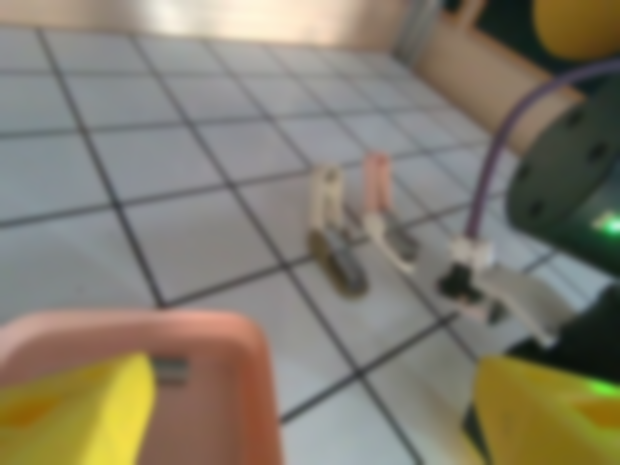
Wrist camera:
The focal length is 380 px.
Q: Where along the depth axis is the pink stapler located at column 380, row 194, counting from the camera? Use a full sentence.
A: The pink stapler located at column 380, row 194 appears at a camera distance of 0.362 metres.
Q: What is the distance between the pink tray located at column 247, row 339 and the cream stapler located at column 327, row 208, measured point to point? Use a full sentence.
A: A string stretched from the pink tray located at column 247, row 339 to the cream stapler located at column 327, row 208 would measure 0.132 metres.
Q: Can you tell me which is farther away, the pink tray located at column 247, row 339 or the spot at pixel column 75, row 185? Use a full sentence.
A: Comparing the spot at pixel column 75, row 185 and the pink tray located at column 247, row 339, the more distant object is the spot at pixel column 75, row 185.
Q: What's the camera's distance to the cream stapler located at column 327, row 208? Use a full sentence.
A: From the viewpoint of this photo, the cream stapler located at column 327, row 208 is 0.313 metres away.
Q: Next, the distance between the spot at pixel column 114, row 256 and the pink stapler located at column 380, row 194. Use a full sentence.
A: The spot at pixel column 114, row 256 and the pink stapler located at column 380, row 194 are 0.231 metres apart.
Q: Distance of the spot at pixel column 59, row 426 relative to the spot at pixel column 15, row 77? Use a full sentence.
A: The spot at pixel column 15, row 77 and the spot at pixel column 59, row 426 sit about 0.429 metres from each other.
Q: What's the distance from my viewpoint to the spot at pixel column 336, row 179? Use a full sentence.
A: Measured from the camera, the spot at pixel column 336, row 179 is 0.306 metres away.
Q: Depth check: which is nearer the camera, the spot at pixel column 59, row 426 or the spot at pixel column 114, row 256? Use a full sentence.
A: The nearer to the camera, of the spot at pixel column 59, row 426 and the spot at pixel column 114, row 256, is the spot at pixel column 59, row 426.
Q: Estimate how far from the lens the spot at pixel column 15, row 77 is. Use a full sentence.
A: The camera sees the spot at pixel column 15, row 77 at a depth of 0.365 metres.
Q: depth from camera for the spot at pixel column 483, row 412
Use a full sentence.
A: The camera sees the spot at pixel column 483, row 412 at a depth of 0.090 metres.
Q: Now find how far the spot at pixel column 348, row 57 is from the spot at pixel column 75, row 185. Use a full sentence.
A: Going straight from the spot at pixel column 75, row 185 to the spot at pixel column 348, row 57 covers 0.541 metres.
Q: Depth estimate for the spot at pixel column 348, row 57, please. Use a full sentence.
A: The distance from the camera to the spot at pixel column 348, row 57 is 0.686 metres.
